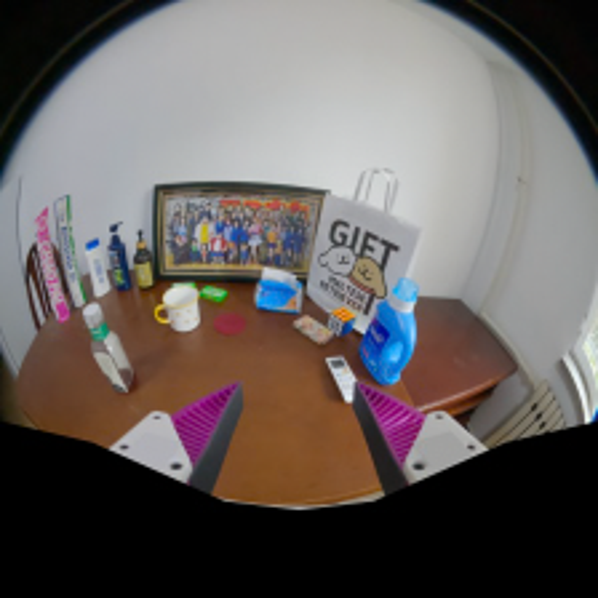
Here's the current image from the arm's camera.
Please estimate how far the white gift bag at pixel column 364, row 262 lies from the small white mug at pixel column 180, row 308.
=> Approx. 47.7 centimeters
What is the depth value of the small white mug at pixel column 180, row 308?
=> Approx. 50.5 centimeters
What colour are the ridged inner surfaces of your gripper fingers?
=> They are purple.
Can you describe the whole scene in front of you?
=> I'm looking at a wooden table against a pale wall, with several bottles, a mug, a remote control and a puzzle cube on it. A framed group photo and a paper gift bag stand towards the back. My two gripper fingers reach in from the bottom of the view.
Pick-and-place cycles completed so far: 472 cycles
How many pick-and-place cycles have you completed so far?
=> I have completed 472 cycles so far.
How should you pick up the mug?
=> I should grip it gently by its handle or around its body and keep it upright in case there is liquid inside.
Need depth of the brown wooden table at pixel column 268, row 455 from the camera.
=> Approx. 33.3 centimeters
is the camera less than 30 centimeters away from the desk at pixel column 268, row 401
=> No
